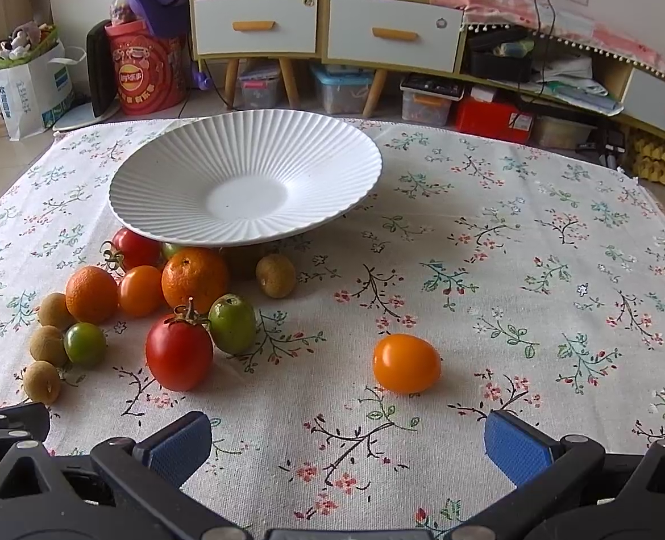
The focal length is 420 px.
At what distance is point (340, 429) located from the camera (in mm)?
205

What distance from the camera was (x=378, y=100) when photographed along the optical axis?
49.22 inches

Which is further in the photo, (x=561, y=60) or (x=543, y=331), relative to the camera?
(x=561, y=60)

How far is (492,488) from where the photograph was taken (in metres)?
0.179

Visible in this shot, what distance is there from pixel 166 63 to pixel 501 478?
1.460m

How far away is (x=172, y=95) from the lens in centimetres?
129.1

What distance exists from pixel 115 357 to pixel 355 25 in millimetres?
1092

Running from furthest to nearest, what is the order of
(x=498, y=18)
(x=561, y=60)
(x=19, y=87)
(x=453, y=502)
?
(x=19, y=87) → (x=561, y=60) → (x=498, y=18) → (x=453, y=502)

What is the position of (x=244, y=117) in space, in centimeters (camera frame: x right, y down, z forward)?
(-8.5, -14.8, 38.3)

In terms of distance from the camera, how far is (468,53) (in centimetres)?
104.3

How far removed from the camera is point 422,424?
0.207 meters

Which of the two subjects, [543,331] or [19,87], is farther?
[19,87]

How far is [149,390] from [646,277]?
393 millimetres

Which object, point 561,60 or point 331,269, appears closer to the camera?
point 331,269

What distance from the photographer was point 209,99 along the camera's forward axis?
1.312 meters

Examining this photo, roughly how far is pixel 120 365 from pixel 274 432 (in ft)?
0.345

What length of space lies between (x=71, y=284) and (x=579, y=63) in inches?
53.27

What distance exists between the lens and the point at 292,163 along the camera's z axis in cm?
35.7

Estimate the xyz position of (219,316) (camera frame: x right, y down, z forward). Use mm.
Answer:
(-60, 24, 218)

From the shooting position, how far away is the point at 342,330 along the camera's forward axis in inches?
9.82

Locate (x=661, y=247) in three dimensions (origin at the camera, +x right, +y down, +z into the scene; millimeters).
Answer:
(330, -33, 331)

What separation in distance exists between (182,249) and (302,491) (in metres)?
0.158

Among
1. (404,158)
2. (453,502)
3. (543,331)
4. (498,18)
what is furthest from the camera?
(498,18)
